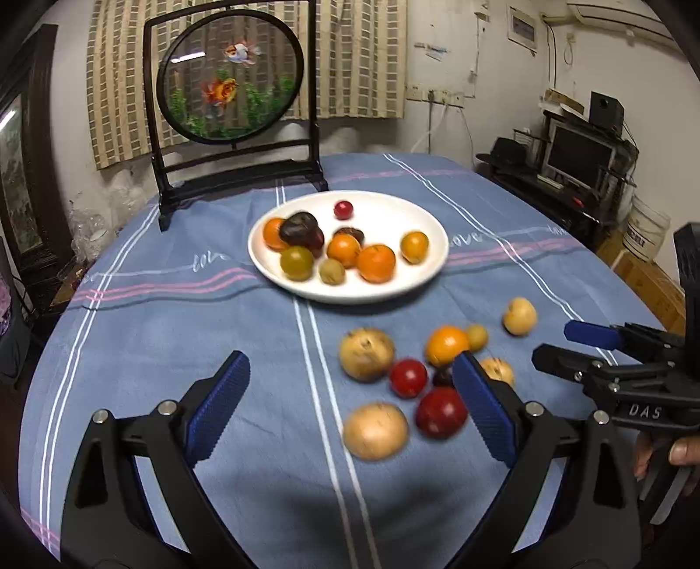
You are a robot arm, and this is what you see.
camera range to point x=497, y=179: 46.3 inches
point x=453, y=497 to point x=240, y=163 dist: 49.4 inches
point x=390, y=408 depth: 6.5 inches
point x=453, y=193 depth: 20.0 inches
